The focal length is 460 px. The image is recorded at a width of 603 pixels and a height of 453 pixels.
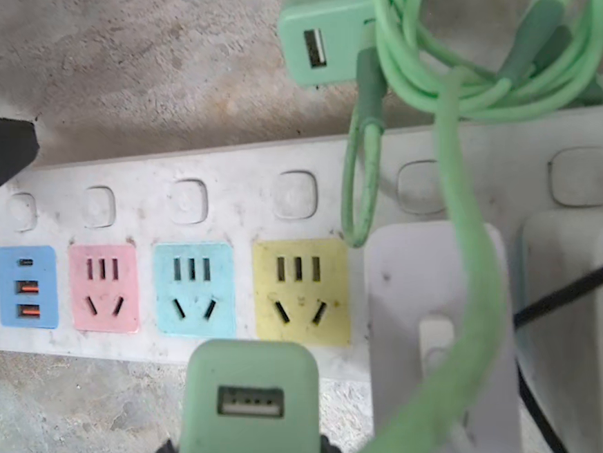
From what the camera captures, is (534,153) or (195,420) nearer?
(195,420)

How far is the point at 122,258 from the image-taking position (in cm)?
18.7

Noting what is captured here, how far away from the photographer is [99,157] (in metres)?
0.22

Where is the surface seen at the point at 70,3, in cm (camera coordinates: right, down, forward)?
(-12.0, -10.7, 22.3)

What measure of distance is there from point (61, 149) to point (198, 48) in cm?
9.0

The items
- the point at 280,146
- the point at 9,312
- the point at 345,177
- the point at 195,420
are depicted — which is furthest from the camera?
the point at 9,312

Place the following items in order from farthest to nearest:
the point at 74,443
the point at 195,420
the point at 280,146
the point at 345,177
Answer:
1. the point at 74,443
2. the point at 280,146
3. the point at 345,177
4. the point at 195,420

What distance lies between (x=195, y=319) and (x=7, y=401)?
152 mm

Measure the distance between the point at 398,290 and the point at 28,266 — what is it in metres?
0.17

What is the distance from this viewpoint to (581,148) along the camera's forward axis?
0.14 meters

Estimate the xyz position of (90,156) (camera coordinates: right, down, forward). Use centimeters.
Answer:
(-10.8, -3.3, 22.4)

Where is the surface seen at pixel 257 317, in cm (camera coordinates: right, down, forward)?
(-1.7, 3.1, 17.3)

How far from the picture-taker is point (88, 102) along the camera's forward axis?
22.3cm

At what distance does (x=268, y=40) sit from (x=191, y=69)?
0.04 m

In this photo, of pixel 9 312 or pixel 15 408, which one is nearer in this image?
pixel 9 312

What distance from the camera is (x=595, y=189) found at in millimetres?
139

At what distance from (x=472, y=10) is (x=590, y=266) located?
0.381 feet

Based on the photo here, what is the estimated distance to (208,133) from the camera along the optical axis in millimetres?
207

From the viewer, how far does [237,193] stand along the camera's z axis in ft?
0.56

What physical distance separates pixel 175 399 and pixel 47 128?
5.71 inches

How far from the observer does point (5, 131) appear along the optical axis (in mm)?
168

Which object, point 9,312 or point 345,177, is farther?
point 9,312

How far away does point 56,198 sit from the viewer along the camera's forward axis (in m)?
0.19
